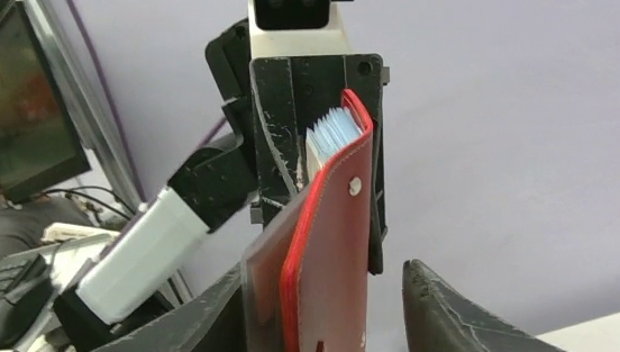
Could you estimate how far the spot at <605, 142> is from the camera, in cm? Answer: Maybe 67.1 centimetres.
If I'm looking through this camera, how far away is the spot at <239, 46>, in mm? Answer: Depth: 344 millimetres.
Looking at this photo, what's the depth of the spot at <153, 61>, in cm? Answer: Looks like 71.8 centimetres.
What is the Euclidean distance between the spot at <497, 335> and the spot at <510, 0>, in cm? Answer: 65.8 centimetres or so.
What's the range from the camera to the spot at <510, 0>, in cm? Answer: 64.3 centimetres, roughly.
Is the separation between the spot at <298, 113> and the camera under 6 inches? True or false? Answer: False.
